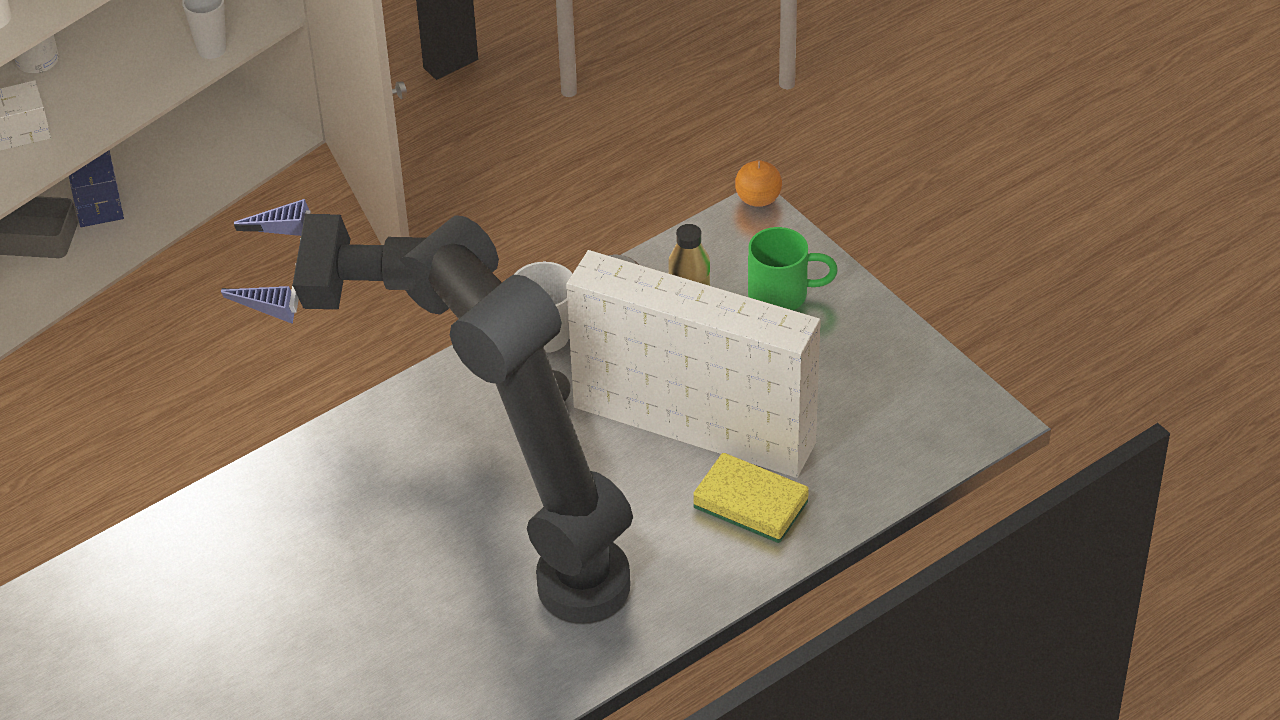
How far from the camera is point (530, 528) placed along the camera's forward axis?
115.55 inches

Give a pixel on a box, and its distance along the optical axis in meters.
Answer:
(694, 362), 3.065 meters

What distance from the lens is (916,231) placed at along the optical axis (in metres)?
4.441

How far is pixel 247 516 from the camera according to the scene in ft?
10.209

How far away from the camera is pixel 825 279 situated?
3314 mm

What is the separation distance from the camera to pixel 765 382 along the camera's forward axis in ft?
9.967

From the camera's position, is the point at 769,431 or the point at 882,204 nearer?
the point at 769,431

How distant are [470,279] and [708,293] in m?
0.298

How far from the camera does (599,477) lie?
2.939 meters

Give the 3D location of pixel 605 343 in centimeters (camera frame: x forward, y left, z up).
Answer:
(310.8, 4.0, 1.9)

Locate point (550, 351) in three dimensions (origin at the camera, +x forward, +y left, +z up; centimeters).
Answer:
(327.9, 10.9, 1.0)

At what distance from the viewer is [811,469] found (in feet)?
10.306

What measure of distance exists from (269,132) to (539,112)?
1.526 ft

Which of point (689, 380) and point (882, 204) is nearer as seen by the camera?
point (689, 380)

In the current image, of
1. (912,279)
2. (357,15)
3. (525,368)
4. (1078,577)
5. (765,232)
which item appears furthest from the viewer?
(912,279)

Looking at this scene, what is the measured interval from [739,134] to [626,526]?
1.766m

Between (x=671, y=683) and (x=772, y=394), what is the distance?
0.888 meters

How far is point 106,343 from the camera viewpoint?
4.308 m
